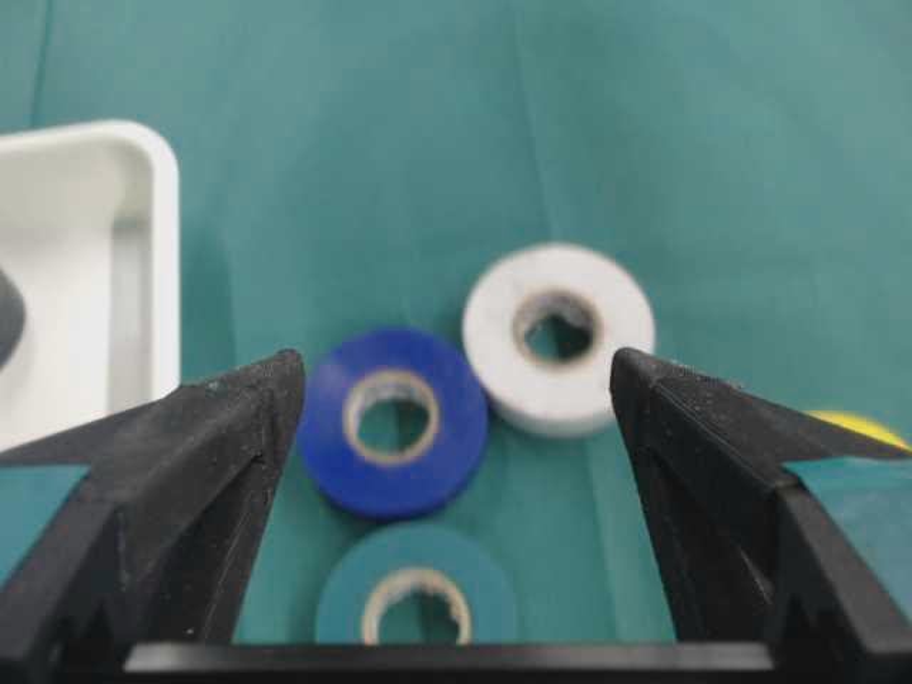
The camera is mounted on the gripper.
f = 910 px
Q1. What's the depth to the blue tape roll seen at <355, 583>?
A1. 325 millimeters

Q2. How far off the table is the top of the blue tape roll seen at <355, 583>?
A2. 19 millimeters

